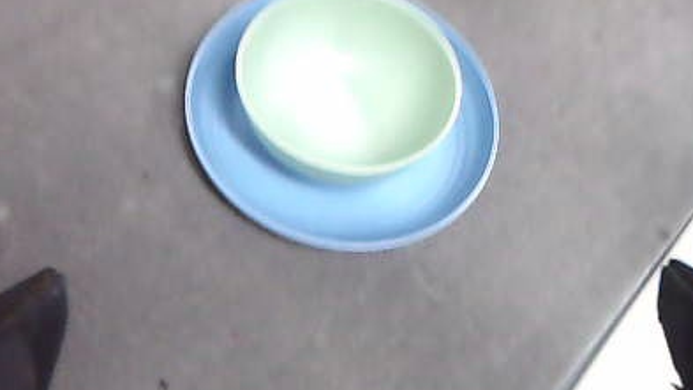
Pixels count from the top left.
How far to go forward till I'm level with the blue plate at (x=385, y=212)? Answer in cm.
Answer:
32 cm
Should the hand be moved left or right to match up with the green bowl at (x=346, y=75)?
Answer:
Left
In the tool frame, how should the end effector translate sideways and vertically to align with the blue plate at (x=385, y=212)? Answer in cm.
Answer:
1 cm right, 17 cm down
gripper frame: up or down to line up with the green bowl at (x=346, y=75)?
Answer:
Down
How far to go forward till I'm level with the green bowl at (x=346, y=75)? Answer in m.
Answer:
0.40 m
